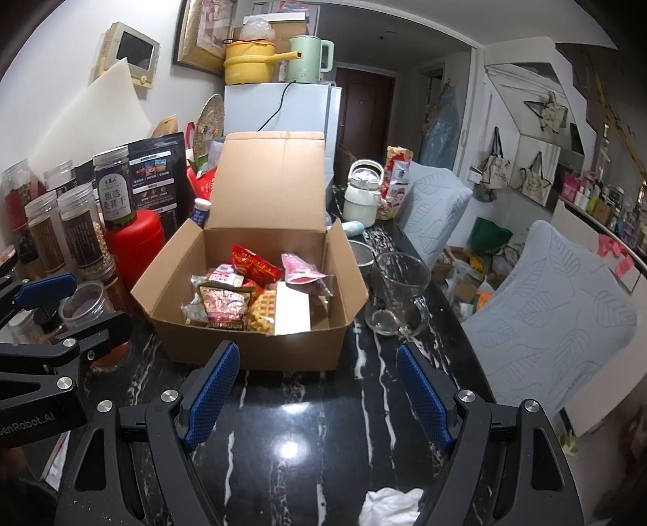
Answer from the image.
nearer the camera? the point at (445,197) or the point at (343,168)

The point at (445,197).

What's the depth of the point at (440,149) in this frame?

1.750 m.

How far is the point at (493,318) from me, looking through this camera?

0.575 m.

